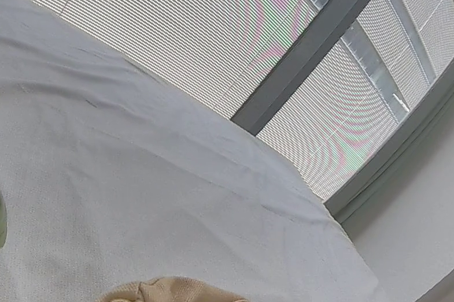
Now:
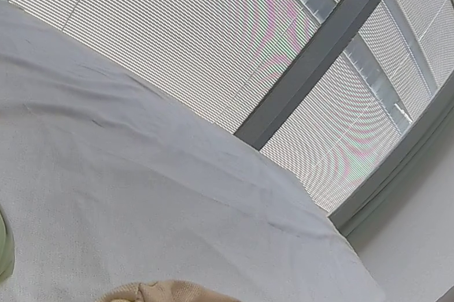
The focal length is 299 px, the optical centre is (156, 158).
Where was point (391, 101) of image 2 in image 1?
[390, 91]
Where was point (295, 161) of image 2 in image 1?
[290, 148]
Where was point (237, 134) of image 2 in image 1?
[234, 119]
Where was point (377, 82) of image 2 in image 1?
[377, 72]
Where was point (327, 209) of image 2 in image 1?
[322, 196]
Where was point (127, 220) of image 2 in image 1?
[120, 197]
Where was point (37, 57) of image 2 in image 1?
[33, 39]
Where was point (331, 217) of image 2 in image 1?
[326, 203]
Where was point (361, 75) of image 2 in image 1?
[360, 64]
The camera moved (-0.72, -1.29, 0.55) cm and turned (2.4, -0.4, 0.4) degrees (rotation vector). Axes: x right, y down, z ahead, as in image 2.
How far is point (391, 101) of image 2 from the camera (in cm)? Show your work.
Same point in image 1: (390, 91)
Lens distortion: too large to triangulate
Depth ≈ 151.0 cm
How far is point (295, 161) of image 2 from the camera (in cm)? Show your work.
Same point in image 1: (290, 148)
Lens distortion: too large to triangulate
Depth ≈ 159.7 cm
